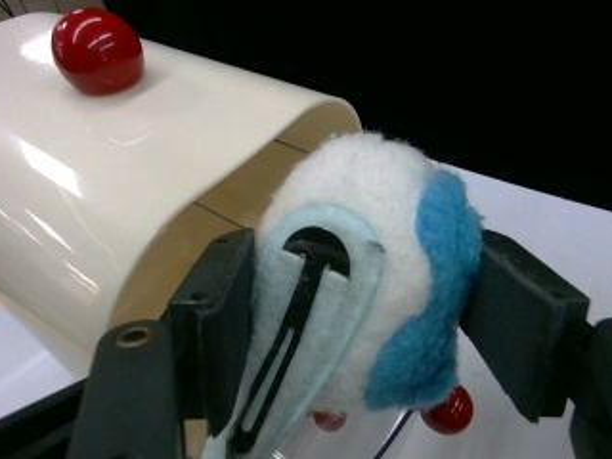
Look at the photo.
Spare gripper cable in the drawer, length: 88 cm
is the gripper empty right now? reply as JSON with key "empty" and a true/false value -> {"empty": false}
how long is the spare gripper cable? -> The spare gripper cable is 88 cm long.
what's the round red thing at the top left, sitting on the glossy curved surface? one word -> knob
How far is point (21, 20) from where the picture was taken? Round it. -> Looks like 18 centimeters.
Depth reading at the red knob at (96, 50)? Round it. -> Estimated at 12 centimeters.
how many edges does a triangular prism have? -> A triangular prism has 9 edges.
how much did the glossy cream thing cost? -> can't tell from a photo
